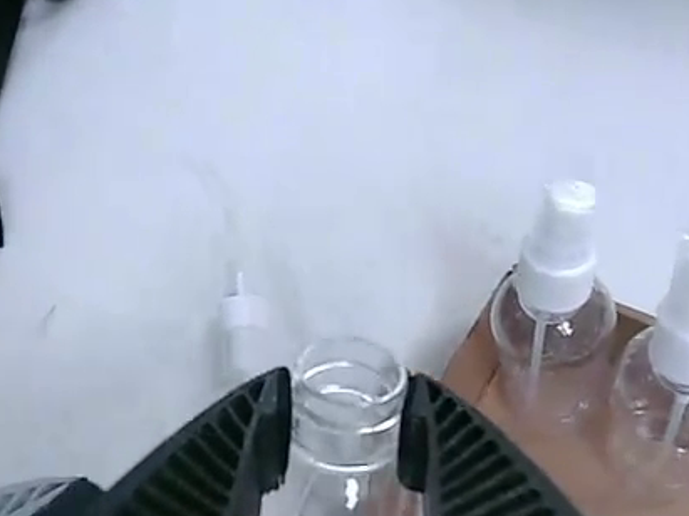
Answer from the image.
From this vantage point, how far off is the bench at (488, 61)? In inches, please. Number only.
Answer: 17.9
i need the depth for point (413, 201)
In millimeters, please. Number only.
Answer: 418
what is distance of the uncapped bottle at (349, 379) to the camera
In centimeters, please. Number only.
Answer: 15.2
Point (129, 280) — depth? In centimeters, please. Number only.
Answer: 44.2
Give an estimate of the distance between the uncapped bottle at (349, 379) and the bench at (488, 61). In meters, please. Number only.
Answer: 0.346
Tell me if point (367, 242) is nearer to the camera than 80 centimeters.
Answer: Yes
